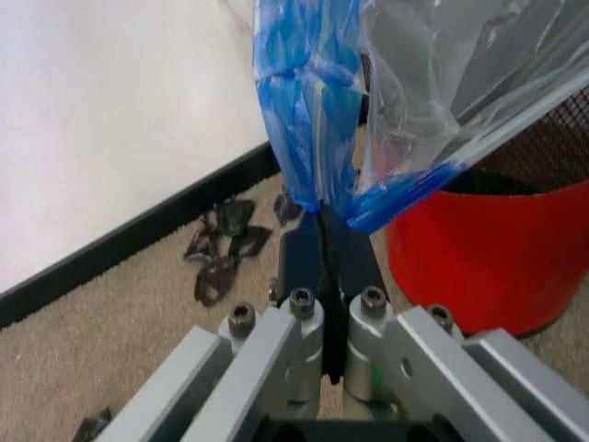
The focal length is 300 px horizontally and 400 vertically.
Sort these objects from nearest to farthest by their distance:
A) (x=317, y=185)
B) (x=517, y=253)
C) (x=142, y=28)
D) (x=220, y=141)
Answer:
(x=317, y=185) < (x=517, y=253) < (x=142, y=28) < (x=220, y=141)

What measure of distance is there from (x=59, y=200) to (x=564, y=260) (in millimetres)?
581

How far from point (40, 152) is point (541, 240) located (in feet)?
1.808

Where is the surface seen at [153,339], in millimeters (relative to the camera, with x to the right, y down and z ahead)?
(-185, 115, 395)

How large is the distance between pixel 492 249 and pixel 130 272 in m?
0.490

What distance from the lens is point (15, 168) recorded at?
400 millimetres

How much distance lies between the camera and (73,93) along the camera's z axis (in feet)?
1.245

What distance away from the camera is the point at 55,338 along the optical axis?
45.1 cm

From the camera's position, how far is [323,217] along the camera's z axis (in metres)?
0.130

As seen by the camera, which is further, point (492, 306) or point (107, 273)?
point (107, 273)

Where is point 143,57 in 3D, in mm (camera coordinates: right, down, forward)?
(-193, -160, 383)

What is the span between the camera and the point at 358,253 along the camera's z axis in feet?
0.363

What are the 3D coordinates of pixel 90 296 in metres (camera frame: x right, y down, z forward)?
(-0.327, 0.087, 0.480)

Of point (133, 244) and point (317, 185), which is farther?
point (133, 244)

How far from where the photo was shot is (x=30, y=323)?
485 mm

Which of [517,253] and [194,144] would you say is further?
[194,144]

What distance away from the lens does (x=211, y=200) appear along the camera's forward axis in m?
0.498

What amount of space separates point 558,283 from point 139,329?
45.8 cm

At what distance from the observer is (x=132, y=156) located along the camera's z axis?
0.436 metres

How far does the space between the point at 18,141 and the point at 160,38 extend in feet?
0.693

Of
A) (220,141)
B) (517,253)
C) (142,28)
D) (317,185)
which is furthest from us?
(220,141)

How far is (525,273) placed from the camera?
220mm

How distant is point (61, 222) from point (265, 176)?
31.6 cm
